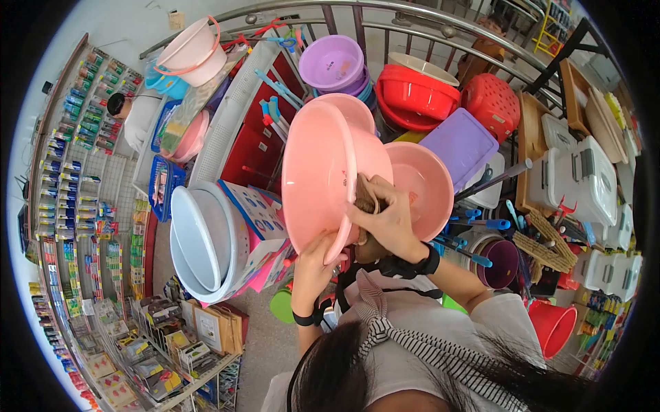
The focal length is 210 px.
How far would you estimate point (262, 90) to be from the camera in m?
1.011

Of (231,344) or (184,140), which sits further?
(231,344)

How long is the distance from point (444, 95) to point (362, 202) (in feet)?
2.427

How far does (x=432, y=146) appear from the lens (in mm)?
782

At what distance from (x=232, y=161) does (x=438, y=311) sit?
109.2cm

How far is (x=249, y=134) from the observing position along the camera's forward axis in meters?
1.061

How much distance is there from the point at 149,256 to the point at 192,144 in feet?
6.095

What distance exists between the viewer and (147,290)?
1648 mm

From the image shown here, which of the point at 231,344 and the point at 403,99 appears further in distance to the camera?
the point at 231,344

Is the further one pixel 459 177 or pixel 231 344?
pixel 231 344

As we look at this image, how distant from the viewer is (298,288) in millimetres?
347

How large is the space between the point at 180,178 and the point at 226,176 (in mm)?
305

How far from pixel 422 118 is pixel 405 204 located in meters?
0.762

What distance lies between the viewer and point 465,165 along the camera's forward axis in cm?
73.6

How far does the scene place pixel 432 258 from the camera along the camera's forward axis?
282 millimetres

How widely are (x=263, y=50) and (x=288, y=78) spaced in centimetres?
31.7

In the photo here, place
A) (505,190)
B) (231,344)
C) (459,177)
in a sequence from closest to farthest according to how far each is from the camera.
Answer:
(459,177), (505,190), (231,344)

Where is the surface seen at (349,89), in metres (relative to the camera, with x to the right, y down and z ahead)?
(0.104, -0.564, 0.932)

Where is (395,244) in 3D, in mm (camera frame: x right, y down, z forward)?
(93, 56, 279)

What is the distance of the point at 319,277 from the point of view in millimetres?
352

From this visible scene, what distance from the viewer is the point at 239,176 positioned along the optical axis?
44.07 inches

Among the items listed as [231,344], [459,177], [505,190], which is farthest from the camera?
[231,344]

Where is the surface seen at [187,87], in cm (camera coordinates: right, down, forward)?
(-78.4, -64.7, 84.7)
